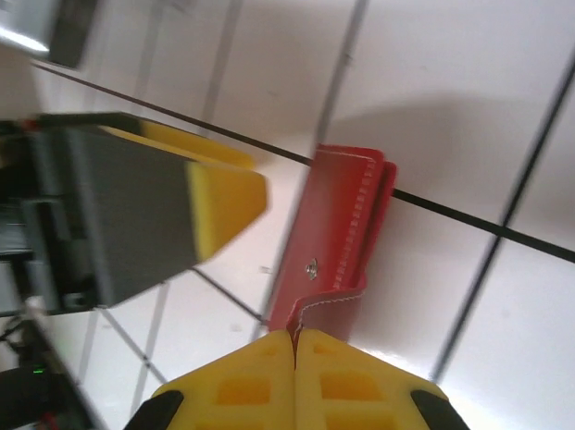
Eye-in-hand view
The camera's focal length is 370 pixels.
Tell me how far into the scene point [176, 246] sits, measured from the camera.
122 mm.

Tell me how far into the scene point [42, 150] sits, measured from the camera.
110 mm.

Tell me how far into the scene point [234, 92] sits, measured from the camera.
245 mm.

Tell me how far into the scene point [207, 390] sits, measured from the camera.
64 mm.

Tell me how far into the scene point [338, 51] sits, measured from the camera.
196 mm.

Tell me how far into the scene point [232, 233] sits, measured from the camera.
132 mm.

